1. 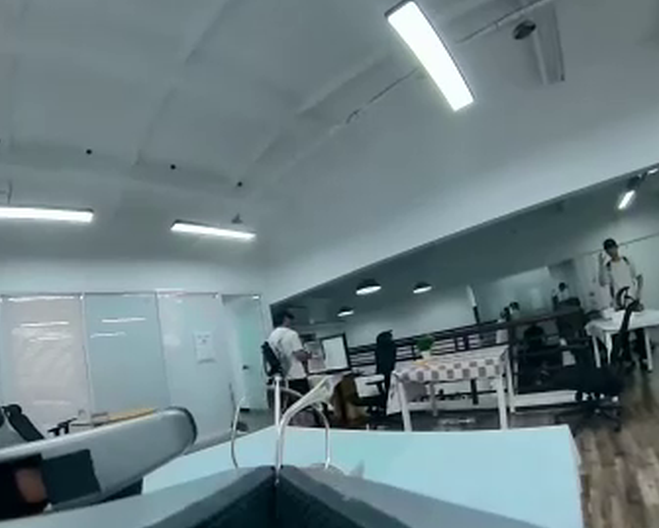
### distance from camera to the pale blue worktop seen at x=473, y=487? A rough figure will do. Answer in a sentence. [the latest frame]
The pale blue worktop seen at x=473, y=487 appears at a camera distance of 0.5m.

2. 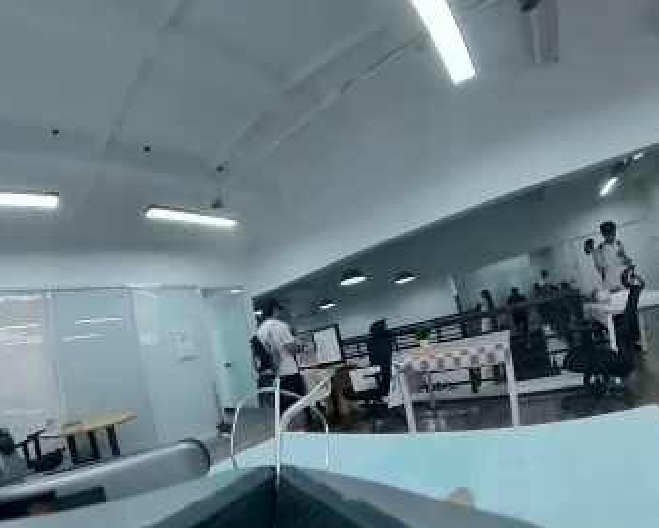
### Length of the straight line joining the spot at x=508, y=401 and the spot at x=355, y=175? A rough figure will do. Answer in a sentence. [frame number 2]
Measured in 3D, the distance from the spot at x=508, y=401 to the spot at x=355, y=175 is 3.2m.

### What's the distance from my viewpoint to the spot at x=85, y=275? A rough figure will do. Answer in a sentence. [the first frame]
Measured from the camera, the spot at x=85, y=275 is 3.2m away.

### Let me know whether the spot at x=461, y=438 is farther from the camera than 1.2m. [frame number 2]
nope

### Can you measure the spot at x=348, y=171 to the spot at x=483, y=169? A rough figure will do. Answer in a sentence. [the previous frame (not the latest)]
The spot at x=348, y=171 and the spot at x=483, y=169 sit about 1.8m from each other.

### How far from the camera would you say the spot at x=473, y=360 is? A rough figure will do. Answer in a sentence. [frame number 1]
The depth at the spot at x=473, y=360 is 2.3m.

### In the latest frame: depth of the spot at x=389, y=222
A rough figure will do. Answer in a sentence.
The spot at x=389, y=222 is at a depth of 3.7m.

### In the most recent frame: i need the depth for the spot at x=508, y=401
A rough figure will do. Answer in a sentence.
Seen from the camera, the spot at x=508, y=401 lies at a depth of 2.5m.

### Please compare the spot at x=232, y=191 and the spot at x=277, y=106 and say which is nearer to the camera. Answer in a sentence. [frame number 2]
Measured from the camera, the closer of the spot at x=232, y=191 and the spot at x=277, y=106 is the spot at x=277, y=106.

